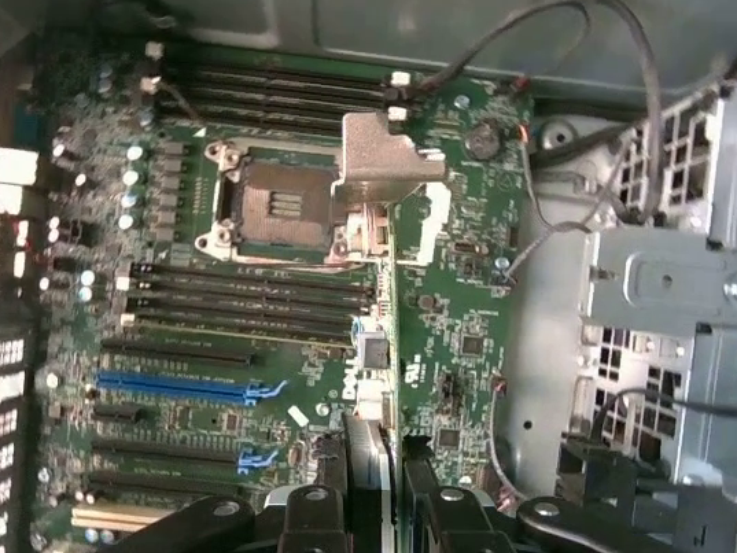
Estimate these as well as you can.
Question: How far away from the viewer does the point at column 367, row 456 sit in cm?
Answer: 14.0 centimetres.

Question: As seen in the photo, which lies farther from the camera: the point at column 541, row 168 or the point at column 424, row 84?
Answer: The point at column 541, row 168.

Question: Measure how much further back the point at column 530, row 72 is relative to the point at column 655, row 297. In cm, please.
Answer: 6.9 centimetres.

Question: how far away is the point at column 718, row 339 from the camera in this shot
In cm, please.
Answer: 26.3 centimetres.

Question: Tell me the distance from the viewpoint to the point at column 43, row 463. In cm, please.
Answer: 31.3 centimetres.

Question: How much distance lies between the point at column 718, row 339 and the point at column 530, row 72, point to point in cm?
Answer: 17.9 centimetres.

Question: I want to know how far the point at column 367, row 456 is from the point at column 655, row 297. In cm, please.
Answer: 18.4 centimetres.

